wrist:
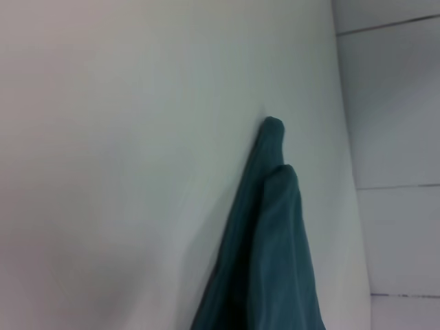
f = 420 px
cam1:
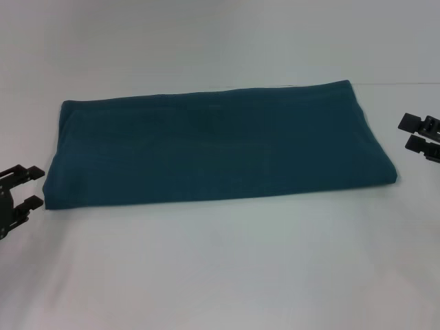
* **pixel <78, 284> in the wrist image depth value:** 14.5 centimetres
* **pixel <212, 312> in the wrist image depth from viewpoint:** 23.4 centimetres
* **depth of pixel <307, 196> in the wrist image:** 52.6 centimetres
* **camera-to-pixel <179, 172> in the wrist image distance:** 22.0 centimetres
